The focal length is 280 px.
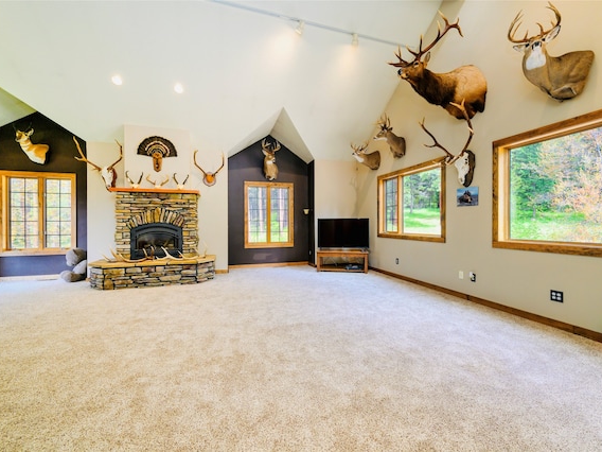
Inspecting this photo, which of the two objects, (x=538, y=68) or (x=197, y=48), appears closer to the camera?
(x=538, y=68)

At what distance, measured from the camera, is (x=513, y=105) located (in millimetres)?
3459

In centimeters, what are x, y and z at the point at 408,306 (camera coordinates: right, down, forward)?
(153, 114, 388)

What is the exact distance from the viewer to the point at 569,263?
2945 millimetres

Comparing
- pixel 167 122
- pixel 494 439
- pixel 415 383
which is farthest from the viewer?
pixel 167 122

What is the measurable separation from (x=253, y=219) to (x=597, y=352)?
6.49 metres

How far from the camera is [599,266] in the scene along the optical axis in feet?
8.89

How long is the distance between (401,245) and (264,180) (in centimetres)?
387

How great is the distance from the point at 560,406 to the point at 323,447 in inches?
62.2

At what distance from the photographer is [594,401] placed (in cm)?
178

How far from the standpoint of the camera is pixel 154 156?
587cm

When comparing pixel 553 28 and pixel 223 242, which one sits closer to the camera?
pixel 553 28

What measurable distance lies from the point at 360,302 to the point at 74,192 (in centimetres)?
657

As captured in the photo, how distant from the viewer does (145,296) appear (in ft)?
15.0

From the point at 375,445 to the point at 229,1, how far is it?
223 inches

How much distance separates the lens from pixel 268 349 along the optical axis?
260 cm

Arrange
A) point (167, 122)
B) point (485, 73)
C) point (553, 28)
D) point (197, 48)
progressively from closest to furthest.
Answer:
1. point (553, 28)
2. point (485, 73)
3. point (197, 48)
4. point (167, 122)

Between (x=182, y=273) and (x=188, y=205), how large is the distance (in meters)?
1.49

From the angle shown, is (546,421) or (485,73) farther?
(485,73)

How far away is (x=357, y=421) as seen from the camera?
164 cm

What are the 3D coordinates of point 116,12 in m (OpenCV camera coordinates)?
(-2.84, -3.29, 4.35)

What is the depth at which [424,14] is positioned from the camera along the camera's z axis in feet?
15.6

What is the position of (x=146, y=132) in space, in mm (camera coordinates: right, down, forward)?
(-3199, -1947, 5852)
